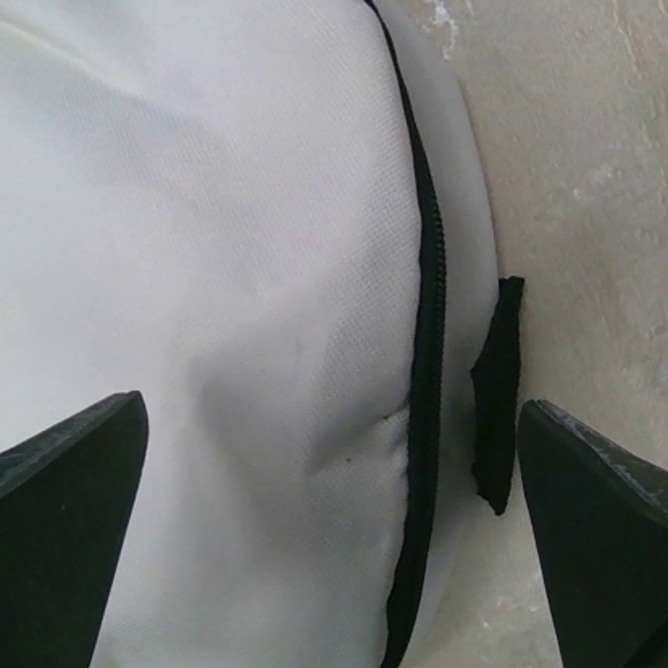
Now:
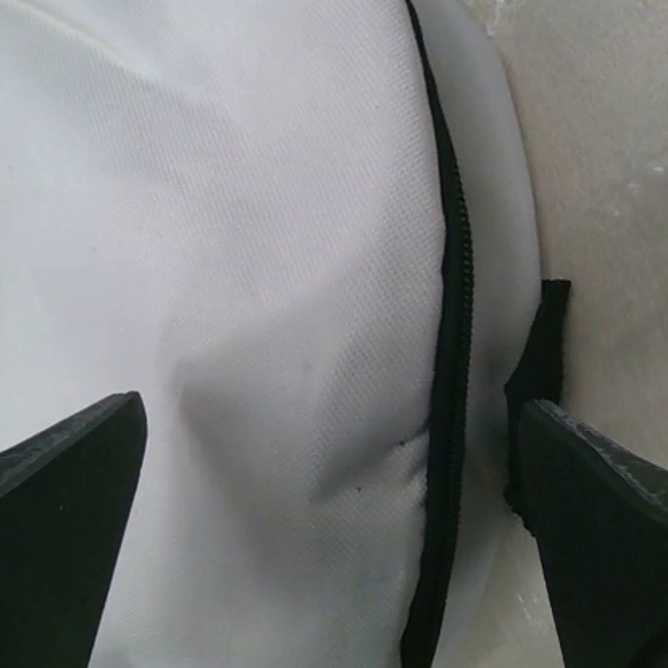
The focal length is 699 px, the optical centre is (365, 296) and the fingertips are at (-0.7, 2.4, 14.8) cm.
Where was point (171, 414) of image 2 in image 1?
[162, 401]
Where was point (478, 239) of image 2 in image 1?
[448, 234]
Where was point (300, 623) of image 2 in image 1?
[296, 592]
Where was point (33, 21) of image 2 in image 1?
[16, 41]
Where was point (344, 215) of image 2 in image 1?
[328, 212]
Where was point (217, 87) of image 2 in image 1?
[203, 102]
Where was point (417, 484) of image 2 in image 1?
[399, 456]
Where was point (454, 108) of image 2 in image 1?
[423, 120]
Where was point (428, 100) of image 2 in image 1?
[403, 111]
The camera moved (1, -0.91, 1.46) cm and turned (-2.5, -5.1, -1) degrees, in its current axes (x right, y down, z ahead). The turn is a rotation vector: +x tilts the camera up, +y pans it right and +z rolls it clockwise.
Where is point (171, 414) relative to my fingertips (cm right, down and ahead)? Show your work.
Match in image 1: (162, 401)
Lens distortion: small
Corrected for the turn = (162, 401) rotated by (2.5, 5.1, 1) degrees = (227, 365)
Parallax in x = 227 - 171 = 56 px
Pixels from centre = 227 - 365 = -138 px
Depth = (focal length * move right - pixels from centre * move ahead) / parallax = (699 * 1 - (-138) * 1.46) / 56 = (699 - (-201.48)) / 56 = 900.48 / 56 = 16.1 cm
Right of the camera = (x - centre x) * depth / focal length = (171 - 365) * 16.1 / 699 = -4.5 cm
Down from the camera = (y - centre y) * depth / focal length = (414 - 296) * 16.1 / 699 = 2.7 cm
Offset = (right, down, depth) - fingertips = (-4.5, 2.7, 16.1) - (-0.7, 2.4, 14.8) = (-3.8, 0.3, 1.3) cm
Between the fingers? maybe
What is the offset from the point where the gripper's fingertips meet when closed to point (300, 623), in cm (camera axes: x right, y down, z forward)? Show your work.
Match in image 1: (296, 592)
Lens distortion: small
Corrected for the turn = (296, 592) rotated by (2.5, 5.1, 1) degrees = (354, 555)
Parallax in y = 555 - 623 = -68 px
Pixels from centre = 555 - 296 = 259 px
Depth = (focal length * move down - pixels from centre * move ahead) / parallax = (699 * (-0.91) - 259 * 1.46) / (-68) = (-636.09 - 378.14) / (-68) = -1014.23 / (-68) = 14.9 cm
Right of the camera = (x - centre x) * depth / focal length = (300 - 365) * 14.9 / 699 = -1.4 cm
Down from the camera = (y - centre y) * depth / focal length = (623 - 296) * 14.9 / 699 = 7.0 cm
Offset = (right, down, depth) - fingertips = (-1.4, 7.0, 14.9) - (-0.7, 2.4, 14.8) = (-0.7, 4.6, 0.1) cm
Between the fingers? no
